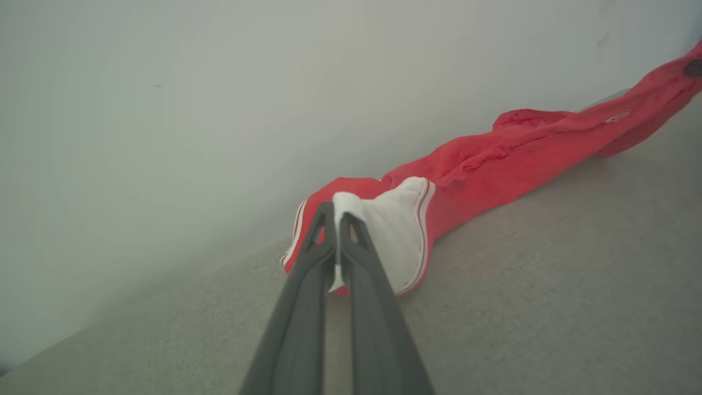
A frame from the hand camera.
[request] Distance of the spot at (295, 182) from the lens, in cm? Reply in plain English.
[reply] The distance from the camera to the spot at (295, 182) is 47.7 cm.
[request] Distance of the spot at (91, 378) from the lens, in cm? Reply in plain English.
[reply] The distance from the camera to the spot at (91, 378) is 21.8 cm.
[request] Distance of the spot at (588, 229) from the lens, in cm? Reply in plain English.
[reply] The distance from the camera to the spot at (588, 229) is 24.1 cm.
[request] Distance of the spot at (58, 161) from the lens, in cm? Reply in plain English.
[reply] The distance from the camera to the spot at (58, 161) is 35.1 cm.
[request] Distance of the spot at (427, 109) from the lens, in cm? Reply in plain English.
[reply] The distance from the camera to the spot at (427, 109) is 47.3 cm.
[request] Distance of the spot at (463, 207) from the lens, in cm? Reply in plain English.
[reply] The distance from the camera to the spot at (463, 207) is 27.4 cm.
